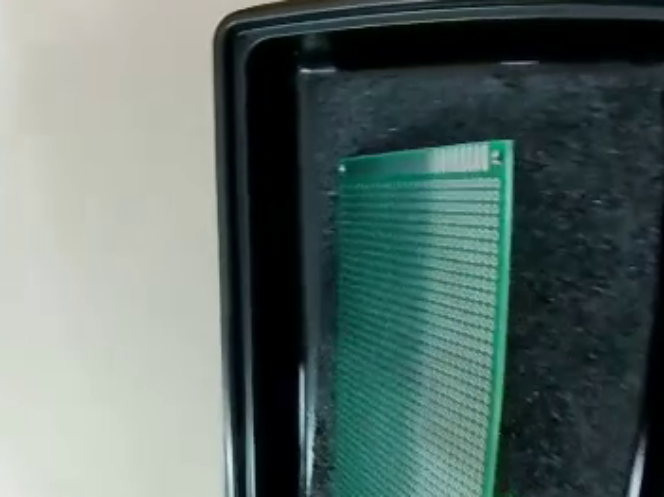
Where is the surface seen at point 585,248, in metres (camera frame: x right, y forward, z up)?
(0.069, 0.177, 0.001)

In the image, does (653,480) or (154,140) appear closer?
(653,480)

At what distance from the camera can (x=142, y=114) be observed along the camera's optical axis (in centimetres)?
23.3

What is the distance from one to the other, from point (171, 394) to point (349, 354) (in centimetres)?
7.9

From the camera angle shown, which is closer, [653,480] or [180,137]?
[653,480]

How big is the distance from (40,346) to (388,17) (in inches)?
7.55

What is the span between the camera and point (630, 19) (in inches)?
5.76

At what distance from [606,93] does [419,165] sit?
57 mm

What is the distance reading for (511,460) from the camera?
7.41 inches

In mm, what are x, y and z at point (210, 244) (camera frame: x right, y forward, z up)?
(-41, 228, 2)

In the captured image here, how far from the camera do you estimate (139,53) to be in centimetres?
23.2

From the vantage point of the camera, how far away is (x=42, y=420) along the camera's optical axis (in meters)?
0.268

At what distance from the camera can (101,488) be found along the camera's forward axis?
0.850ft

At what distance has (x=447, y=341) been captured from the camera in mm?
154

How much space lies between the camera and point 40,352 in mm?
264

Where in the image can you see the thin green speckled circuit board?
[419, 375]

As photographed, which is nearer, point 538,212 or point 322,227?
point 538,212

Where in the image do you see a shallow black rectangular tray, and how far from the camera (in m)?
(265, 316), 0.201 m

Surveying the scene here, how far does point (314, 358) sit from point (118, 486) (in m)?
0.111
